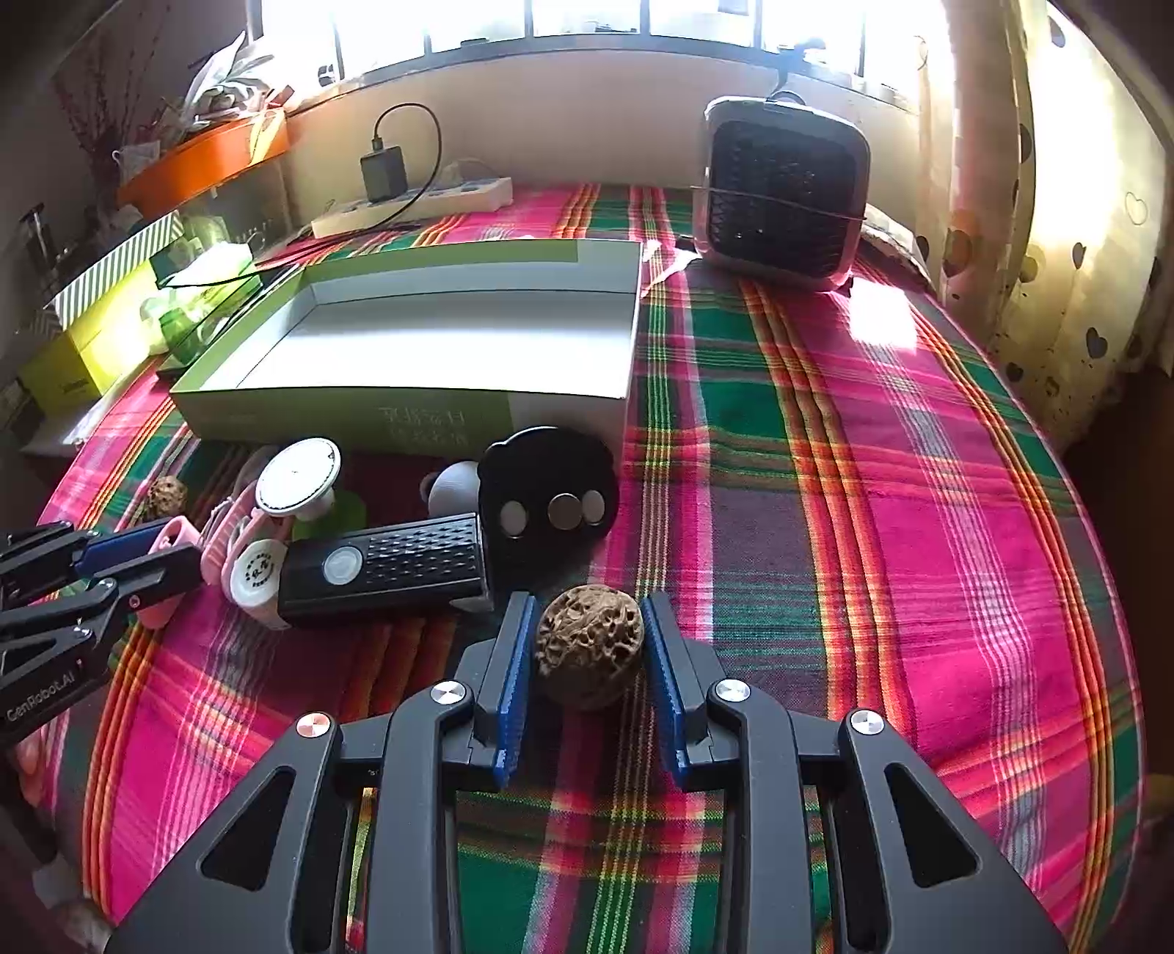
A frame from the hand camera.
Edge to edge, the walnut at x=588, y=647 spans 25 mm.
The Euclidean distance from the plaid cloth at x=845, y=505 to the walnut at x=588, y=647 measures 117 mm.
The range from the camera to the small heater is 222 mm.
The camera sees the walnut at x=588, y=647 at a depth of 99 mm.
